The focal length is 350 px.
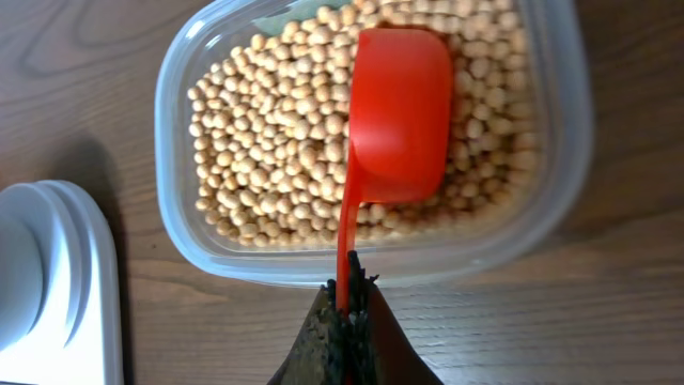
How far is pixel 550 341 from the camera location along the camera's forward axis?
0.496 ft

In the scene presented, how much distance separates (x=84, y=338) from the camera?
0.25 meters

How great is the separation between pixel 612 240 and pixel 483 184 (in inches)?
2.92

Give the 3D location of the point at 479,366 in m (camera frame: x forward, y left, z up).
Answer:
(0.162, -0.066, -0.083)

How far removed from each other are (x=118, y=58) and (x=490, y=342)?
34.0cm

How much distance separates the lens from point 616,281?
0.14m

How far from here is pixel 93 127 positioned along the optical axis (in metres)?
0.30

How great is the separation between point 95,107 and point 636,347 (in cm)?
39.2

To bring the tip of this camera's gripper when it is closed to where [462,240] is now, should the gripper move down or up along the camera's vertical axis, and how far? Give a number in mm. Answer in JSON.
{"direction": "up", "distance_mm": 20}

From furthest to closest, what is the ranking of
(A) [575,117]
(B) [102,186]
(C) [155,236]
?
(B) [102,186] → (C) [155,236] → (A) [575,117]

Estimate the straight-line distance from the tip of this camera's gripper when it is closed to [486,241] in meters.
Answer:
0.05

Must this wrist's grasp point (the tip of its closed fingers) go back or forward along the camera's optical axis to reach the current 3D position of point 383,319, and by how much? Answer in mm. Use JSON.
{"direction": "back", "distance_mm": 25}

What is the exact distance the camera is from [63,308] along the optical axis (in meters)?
0.24

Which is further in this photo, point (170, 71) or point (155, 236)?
point (155, 236)

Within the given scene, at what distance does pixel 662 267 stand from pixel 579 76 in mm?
99

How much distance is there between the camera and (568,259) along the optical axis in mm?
150

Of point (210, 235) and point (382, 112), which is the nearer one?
point (382, 112)

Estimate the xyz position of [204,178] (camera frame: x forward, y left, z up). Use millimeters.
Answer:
(159, 62, 6)

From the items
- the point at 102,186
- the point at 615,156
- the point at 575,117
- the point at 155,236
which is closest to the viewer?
the point at 575,117

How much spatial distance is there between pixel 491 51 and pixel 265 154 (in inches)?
3.78

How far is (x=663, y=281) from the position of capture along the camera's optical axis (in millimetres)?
137

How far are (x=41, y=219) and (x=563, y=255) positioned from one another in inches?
13.16

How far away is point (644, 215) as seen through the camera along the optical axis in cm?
14.0

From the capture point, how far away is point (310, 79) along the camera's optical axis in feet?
0.48

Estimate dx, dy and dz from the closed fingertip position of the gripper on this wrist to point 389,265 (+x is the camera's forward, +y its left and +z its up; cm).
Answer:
(2.2, -1.7, 1.0)

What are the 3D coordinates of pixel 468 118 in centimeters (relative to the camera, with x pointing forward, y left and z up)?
(11.9, -4.5, 2.5)

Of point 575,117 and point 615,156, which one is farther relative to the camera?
point 615,156
